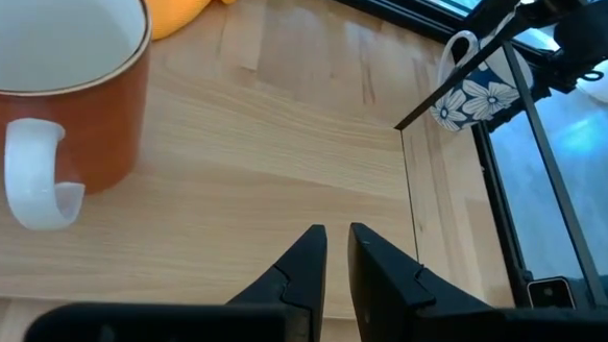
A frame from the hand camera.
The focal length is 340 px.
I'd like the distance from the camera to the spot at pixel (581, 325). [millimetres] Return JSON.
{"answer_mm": 34}

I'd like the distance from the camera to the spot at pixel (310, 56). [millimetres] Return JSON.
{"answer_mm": 444}

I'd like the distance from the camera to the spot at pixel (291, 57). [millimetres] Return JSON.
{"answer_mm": 430}

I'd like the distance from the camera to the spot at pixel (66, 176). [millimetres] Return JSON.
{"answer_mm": 186}

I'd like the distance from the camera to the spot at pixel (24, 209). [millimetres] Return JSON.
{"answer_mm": 131}

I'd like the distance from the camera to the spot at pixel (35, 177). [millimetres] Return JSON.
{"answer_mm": 129}

